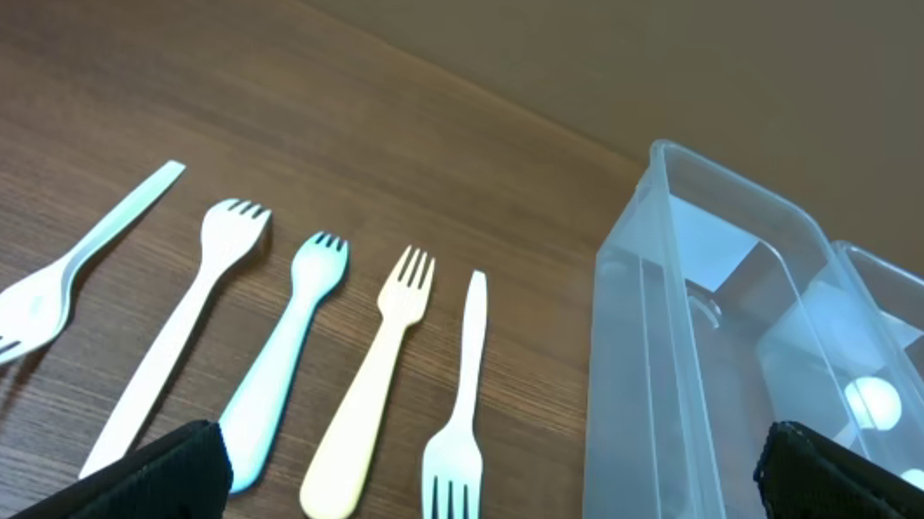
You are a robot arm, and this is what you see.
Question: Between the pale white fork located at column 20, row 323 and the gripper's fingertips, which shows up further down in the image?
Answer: the gripper's fingertips

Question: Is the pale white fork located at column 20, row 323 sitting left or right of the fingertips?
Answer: left

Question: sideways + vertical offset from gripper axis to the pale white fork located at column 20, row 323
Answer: left 18.3 cm and down 4.8 cm

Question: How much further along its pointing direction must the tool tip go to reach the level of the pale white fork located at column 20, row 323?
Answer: 10.9 cm

